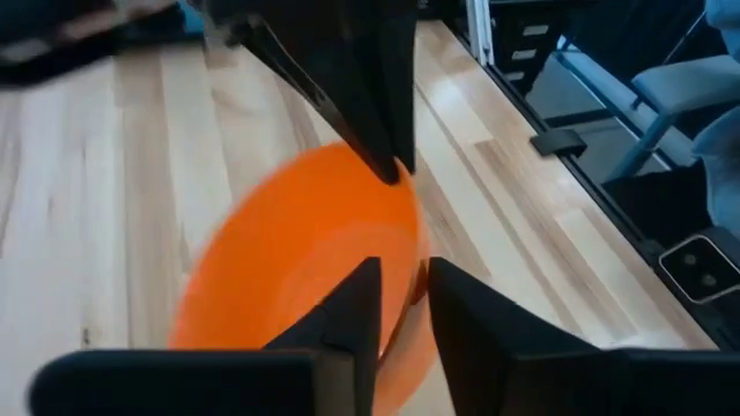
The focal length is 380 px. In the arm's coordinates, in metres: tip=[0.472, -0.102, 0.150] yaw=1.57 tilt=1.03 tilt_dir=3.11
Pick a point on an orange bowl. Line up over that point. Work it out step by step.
Orange bowl: pixel (294, 229)
Where the gripper would land: (375, 402)
Offset right in the image: about -0.048 m
Offset up in the image: about 0.060 m
Image right, in the arm's axes = (cos(yaw), sin(yaw)) = (cos(1.57), sin(1.57)) = (0.001, 1.000)
Image up, in the arm's axes = (-sin(yaw), cos(yaw)) = (-1.000, 0.001)
Move = offset right * image right + offset up * image up = -0.048 * (0.001, 1.000) + 0.060 * (-1.000, 0.001) = (-0.060, -0.048) m
New position = tip + move = (0.472, -0.102) + (-0.060, -0.048) = (0.412, -0.150) m
Length of the move = sqrt((-0.060)^2 + (-0.048)^2) = 0.077 m
Lined up before the move (within 0.02 m)? 0.077 >= 0.02, so no
